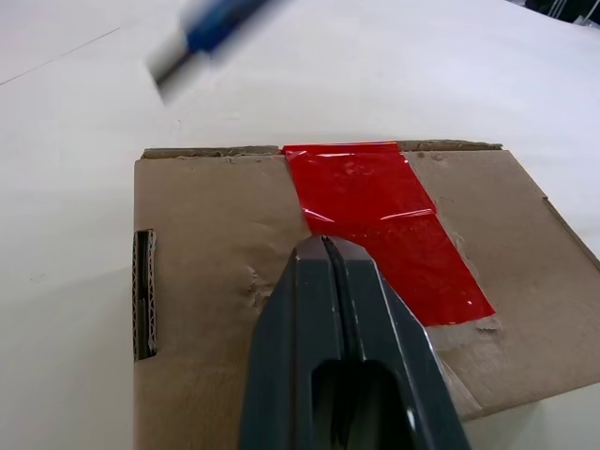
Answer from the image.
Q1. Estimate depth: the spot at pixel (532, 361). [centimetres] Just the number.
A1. 9.5

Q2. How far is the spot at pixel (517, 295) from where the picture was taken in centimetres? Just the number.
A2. 11.0

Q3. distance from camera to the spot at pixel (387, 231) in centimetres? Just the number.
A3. 11.7

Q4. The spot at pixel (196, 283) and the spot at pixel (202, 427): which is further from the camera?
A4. spot at pixel (196, 283)

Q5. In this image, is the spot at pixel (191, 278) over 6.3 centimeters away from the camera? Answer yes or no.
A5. Yes

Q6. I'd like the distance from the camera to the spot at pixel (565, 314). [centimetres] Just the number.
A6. 10.6

